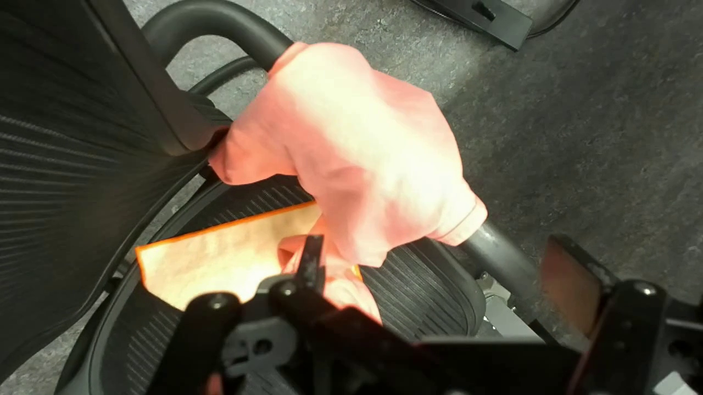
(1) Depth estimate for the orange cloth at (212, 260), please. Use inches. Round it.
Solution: 21 inches
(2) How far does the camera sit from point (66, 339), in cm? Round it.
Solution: 99 centimetres
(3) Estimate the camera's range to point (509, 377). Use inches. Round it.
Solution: 3 inches
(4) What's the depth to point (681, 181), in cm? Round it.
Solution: 101 centimetres
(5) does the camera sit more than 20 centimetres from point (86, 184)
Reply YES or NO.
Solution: YES
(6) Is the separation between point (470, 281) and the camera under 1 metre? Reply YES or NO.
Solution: YES
